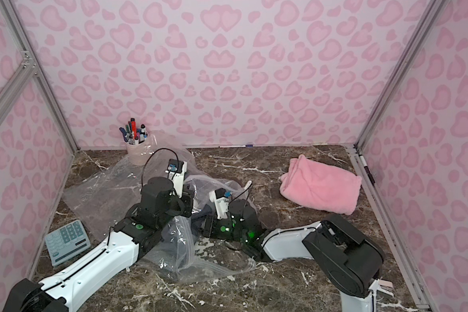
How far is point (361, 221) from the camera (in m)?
1.012
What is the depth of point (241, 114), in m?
1.150
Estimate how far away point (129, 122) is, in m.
1.095
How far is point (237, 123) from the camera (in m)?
1.188
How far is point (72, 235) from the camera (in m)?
0.964
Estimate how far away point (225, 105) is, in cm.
112.5
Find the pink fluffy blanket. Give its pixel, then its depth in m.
(313, 184), 1.062 m
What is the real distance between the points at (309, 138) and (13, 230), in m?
1.122
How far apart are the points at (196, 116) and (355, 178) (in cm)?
62.6
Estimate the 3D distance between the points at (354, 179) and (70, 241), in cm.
98.4
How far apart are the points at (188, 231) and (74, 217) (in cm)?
46.4
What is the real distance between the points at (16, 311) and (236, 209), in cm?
50.1
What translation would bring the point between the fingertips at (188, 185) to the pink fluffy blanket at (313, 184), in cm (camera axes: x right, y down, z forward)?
43.4, 0.6, 22.1
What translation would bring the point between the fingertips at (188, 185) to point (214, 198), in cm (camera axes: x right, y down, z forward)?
7.3, 3.9, 3.8
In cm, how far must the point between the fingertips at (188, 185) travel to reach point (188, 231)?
12.9
